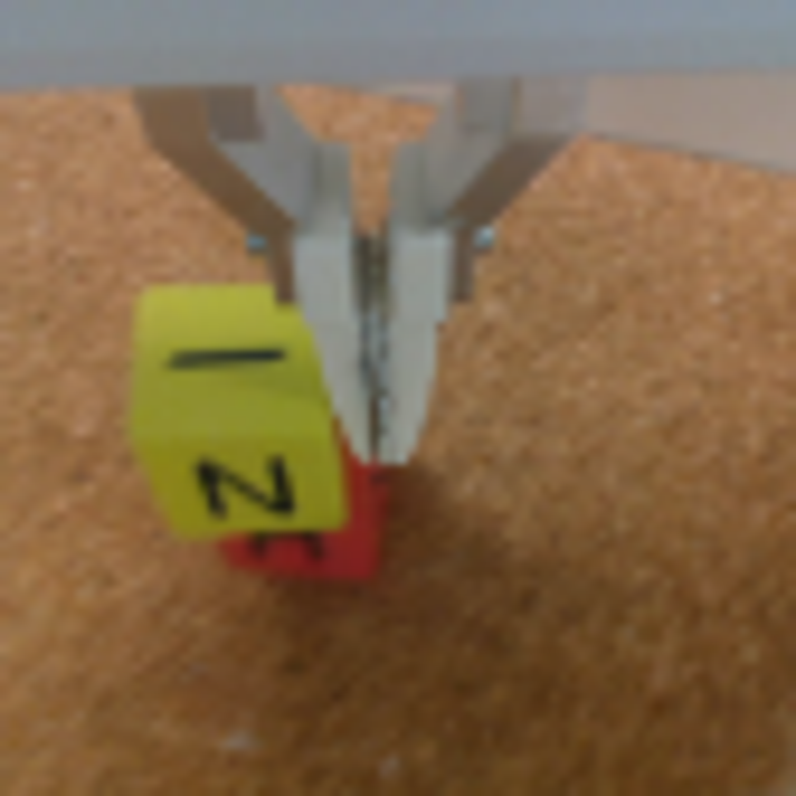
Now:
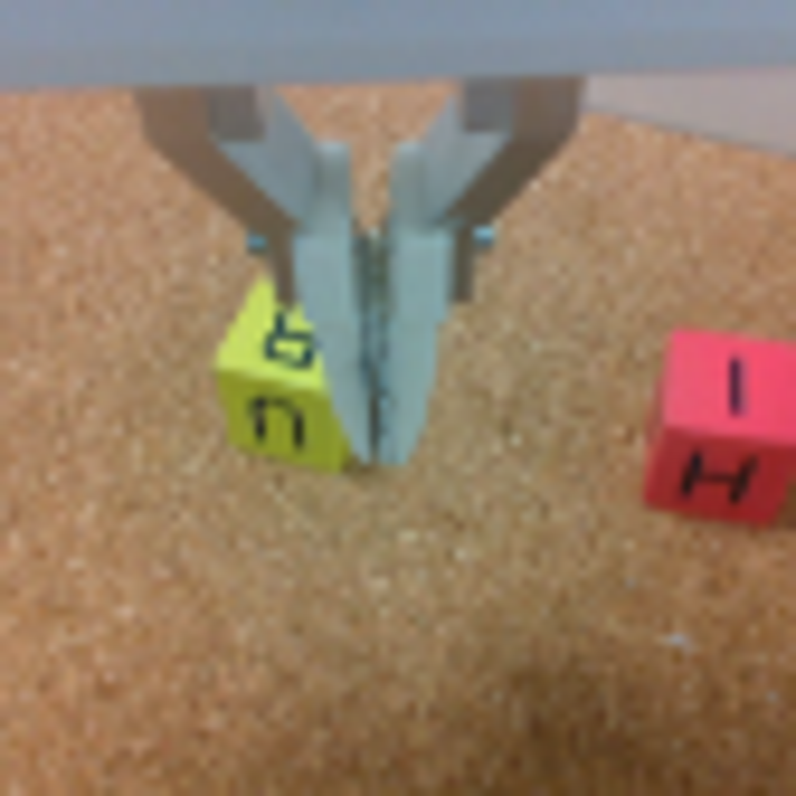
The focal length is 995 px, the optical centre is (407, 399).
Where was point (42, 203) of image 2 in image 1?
out of view
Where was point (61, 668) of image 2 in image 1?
out of view
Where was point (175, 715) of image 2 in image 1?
out of view
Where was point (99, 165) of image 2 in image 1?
out of view
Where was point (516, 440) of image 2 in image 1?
[78, 490]
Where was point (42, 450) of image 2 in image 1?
out of view
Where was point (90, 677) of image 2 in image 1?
out of view
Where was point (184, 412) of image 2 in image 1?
out of view
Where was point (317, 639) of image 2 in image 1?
out of view
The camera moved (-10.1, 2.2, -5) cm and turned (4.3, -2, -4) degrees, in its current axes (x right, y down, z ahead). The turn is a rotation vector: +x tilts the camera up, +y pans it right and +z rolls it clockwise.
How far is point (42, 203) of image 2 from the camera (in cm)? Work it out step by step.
Match in image 1: out of view, so can't triangulate
Depth ~ 34.6 cm
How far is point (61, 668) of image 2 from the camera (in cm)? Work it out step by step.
Match in image 1: out of view, so can't triangulate
Depth ~ 23.9 cm
